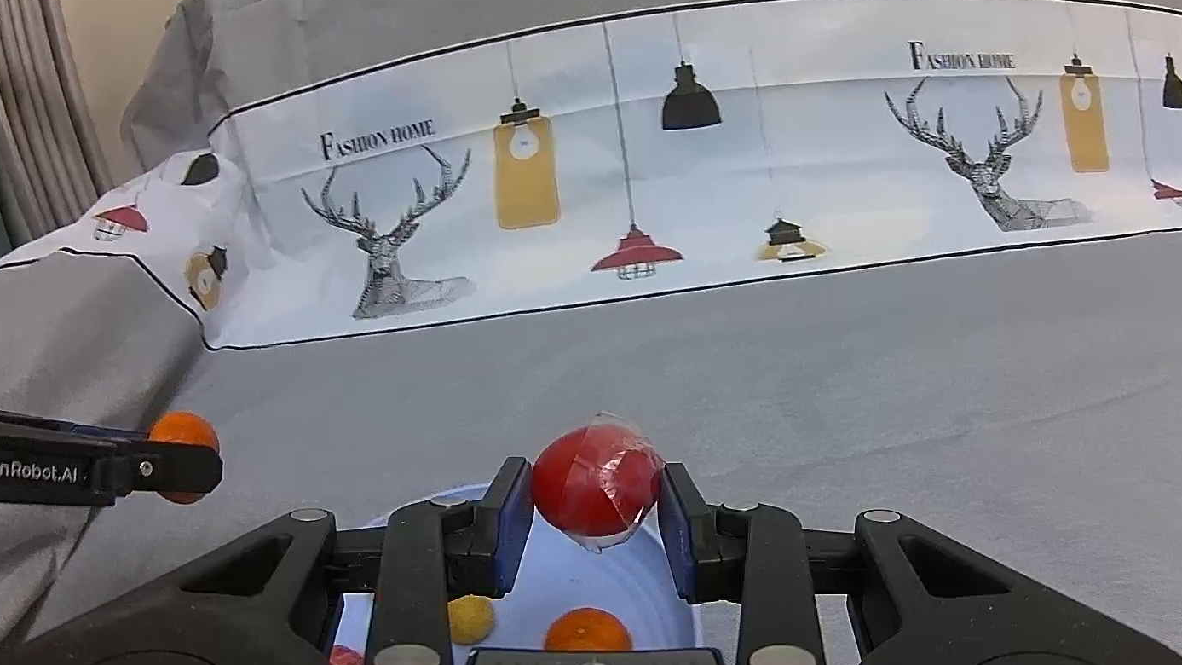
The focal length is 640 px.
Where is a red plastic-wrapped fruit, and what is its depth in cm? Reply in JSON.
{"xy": [594, 484], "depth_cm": 13.6}
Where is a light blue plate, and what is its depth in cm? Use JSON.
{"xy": [627, 581], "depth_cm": 28.7}
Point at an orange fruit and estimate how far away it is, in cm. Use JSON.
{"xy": [585, 630], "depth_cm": 24.1}
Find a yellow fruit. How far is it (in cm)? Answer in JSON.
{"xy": [471, 615], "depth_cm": 26.9}
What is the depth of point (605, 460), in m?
0.140
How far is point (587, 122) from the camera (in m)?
0.606
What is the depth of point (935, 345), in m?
0.395
